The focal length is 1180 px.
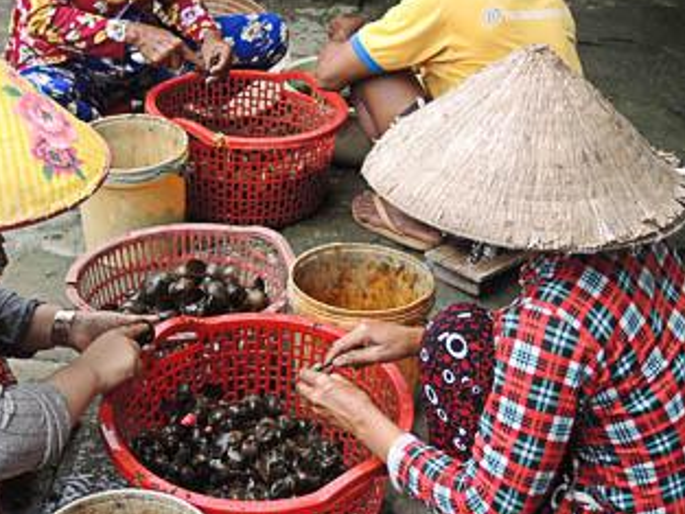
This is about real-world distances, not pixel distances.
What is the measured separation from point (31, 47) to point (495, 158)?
7.88ft

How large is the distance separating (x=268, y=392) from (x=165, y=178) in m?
0.88

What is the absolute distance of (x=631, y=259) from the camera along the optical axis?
2.20 m

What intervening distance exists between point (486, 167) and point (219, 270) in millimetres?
1426

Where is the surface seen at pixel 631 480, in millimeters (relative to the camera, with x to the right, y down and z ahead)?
(555, 429, 2310)

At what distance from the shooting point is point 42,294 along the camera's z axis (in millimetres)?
3814

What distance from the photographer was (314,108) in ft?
14.0

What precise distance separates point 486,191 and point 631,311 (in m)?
0.34

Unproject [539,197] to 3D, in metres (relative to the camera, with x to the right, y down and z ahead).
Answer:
(0.35, -0.11, 2.12)

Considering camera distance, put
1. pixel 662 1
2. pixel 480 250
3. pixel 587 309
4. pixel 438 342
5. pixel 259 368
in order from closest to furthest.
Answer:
1. pixel 587 309
2. pixel 438 342
3. pixel 259 368
4. pixel 480 250
5. pixel 662 1

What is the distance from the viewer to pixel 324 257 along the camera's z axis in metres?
3.39

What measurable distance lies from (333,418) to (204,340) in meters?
0.46

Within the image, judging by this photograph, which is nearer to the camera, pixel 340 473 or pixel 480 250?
pixel 340 473

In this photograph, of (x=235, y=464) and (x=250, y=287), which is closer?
(x=235, y=464)

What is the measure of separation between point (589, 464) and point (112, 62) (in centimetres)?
249

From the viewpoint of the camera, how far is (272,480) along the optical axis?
110 inches

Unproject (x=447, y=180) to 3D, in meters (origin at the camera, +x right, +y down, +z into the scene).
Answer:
(0.19, -0.14, 2.20)

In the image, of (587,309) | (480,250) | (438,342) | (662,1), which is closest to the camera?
(587,309)

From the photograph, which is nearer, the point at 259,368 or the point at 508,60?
the point at 508,60

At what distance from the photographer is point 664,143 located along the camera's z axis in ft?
17.7

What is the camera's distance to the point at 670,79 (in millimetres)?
6172

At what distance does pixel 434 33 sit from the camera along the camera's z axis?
12.0 feet

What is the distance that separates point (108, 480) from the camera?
2998mm
